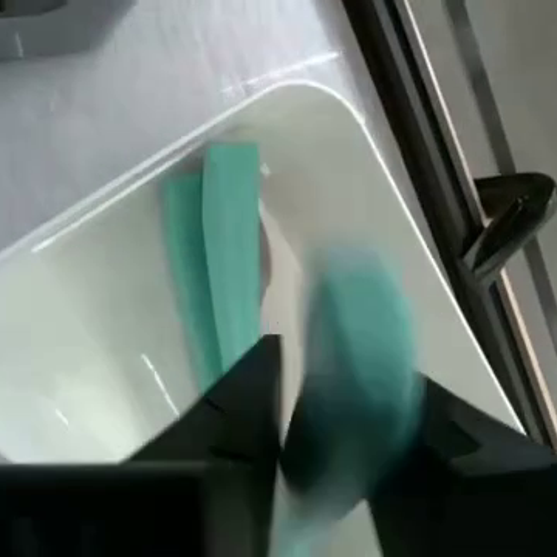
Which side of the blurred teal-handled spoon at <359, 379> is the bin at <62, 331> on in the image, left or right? left
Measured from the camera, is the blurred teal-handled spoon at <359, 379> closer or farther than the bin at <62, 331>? closer
